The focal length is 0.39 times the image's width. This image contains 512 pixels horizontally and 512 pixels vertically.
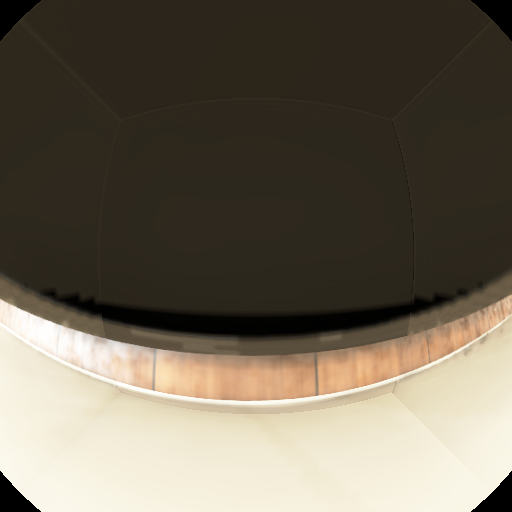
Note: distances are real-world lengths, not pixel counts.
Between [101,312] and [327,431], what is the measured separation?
33.0cm

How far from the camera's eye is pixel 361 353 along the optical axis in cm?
42.4

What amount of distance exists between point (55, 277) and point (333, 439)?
1.040 feet

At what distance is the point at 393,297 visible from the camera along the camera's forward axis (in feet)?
0.414

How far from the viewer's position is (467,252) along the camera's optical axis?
65mm

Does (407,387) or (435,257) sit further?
(407,387)

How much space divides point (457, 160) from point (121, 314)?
0.873ft

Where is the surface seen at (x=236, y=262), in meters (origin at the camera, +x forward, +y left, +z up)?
(0.070, 0.007, -0.002)

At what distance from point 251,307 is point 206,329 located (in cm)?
13.0

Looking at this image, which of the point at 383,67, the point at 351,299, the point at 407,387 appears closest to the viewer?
the point at 383,67

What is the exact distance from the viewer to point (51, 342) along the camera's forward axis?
37.1 centimetres

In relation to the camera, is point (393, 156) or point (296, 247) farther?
point (296, 247)

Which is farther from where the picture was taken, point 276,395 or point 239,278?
point 276,395

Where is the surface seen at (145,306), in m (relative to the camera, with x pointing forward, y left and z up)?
(0.136, 0.085, -0.039)

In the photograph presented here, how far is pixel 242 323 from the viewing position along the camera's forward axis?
18.4cm

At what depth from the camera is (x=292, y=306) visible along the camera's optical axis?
5.01 inches

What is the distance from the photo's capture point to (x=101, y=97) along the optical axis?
18 mm

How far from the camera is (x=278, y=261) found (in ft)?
0.230

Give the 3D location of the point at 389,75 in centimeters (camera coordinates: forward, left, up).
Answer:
(1.7, -2.0, 2.7)

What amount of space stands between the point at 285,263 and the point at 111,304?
0.160 metres

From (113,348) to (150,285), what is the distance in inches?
19.90

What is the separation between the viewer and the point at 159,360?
0.404 metres

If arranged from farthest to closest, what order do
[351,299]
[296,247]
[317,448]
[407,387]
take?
[407,387] > [317,448] > [351,299] > [296,247]
